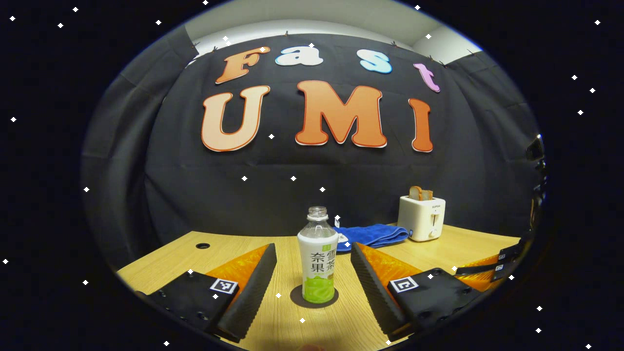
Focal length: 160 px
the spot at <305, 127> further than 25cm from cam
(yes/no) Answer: yes
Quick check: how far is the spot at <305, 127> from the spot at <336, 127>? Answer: 11.2cm
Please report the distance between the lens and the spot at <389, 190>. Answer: 58.9cm
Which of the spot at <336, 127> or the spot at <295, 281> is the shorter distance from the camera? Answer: the spot at <295, 281>
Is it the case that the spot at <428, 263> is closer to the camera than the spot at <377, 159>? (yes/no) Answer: yes
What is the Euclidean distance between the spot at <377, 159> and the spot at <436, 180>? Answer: 40.1cm
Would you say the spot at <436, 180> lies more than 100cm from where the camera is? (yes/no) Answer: no
